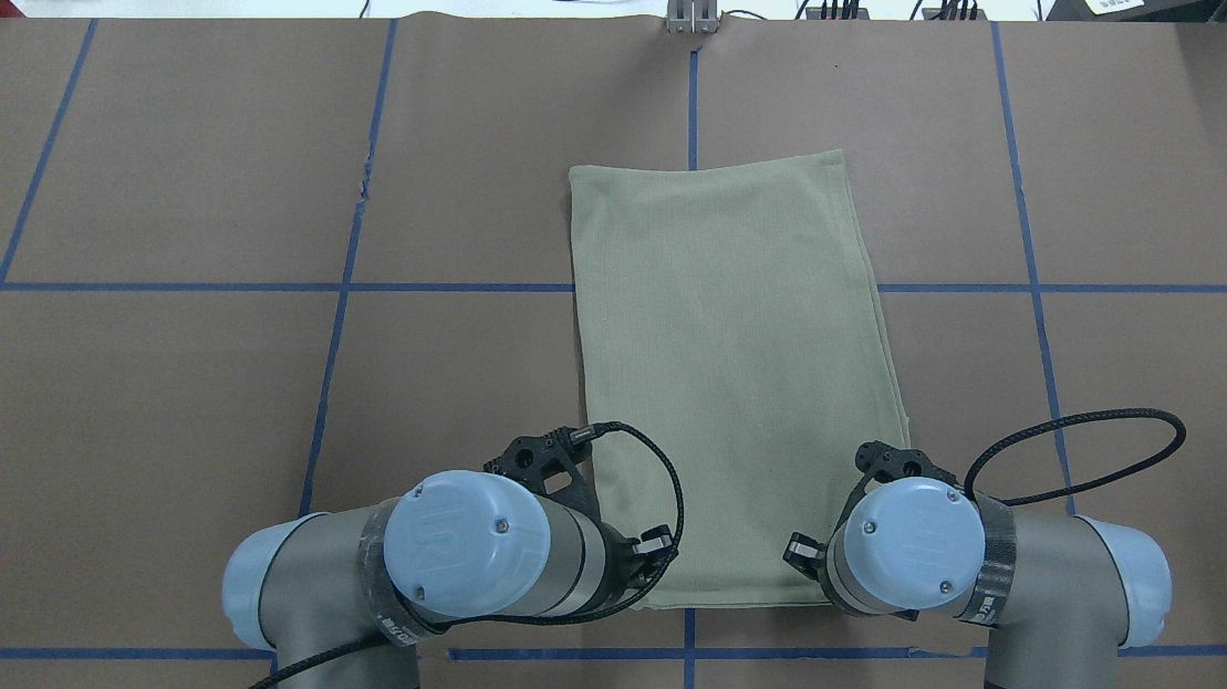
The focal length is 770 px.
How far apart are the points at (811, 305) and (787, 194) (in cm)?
15.6
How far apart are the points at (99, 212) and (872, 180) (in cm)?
93.0
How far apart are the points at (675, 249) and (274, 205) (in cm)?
48.9
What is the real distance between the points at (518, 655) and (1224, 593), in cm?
71.3
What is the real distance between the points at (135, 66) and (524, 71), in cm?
50.3
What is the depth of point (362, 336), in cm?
86.9
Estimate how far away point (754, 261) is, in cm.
90.0
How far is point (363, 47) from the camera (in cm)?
102.1
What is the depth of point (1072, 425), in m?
0.840
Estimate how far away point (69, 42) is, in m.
1.021
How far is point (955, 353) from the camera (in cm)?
87.4
